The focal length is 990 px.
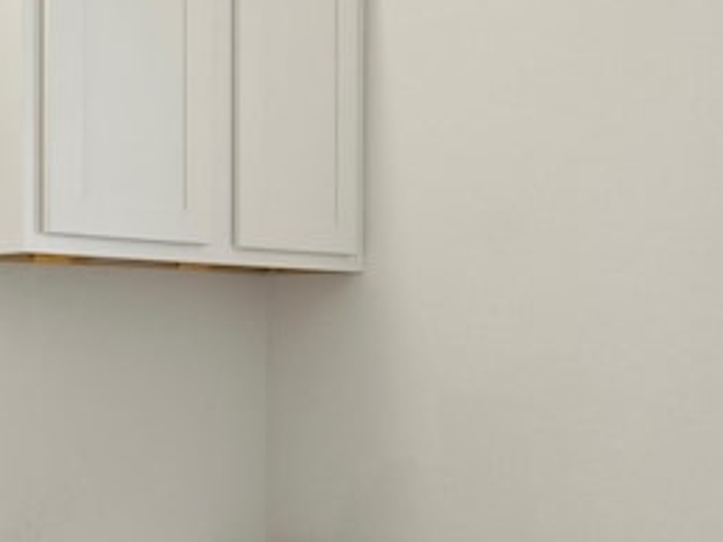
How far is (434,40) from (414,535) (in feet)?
3.35

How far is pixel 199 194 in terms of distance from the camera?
6.13ft

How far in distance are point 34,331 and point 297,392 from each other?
595 mm

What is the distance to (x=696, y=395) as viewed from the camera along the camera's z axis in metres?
1.63

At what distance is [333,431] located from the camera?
87.1 inches

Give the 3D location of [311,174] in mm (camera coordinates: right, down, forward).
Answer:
(-96, -193, 2054)

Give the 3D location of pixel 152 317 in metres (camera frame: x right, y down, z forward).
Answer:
(-0.43, 0.10, 2.15)

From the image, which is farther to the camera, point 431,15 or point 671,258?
point 431,15

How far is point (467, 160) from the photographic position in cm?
198

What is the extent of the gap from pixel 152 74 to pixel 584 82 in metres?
0.77

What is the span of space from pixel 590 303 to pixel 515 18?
572 mm

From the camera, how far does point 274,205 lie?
1983 mm

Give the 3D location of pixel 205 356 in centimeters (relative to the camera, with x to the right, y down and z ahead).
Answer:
(-34, 19, 224)

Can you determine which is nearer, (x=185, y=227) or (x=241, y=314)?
(x=185, y=227)

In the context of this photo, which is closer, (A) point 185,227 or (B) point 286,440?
(A) point 185,227

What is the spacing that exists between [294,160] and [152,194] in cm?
34

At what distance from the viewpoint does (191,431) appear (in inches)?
86.9

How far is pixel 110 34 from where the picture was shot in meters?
1.75

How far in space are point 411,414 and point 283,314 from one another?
0.44 metres

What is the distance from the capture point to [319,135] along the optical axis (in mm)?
2074

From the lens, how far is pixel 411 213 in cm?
209
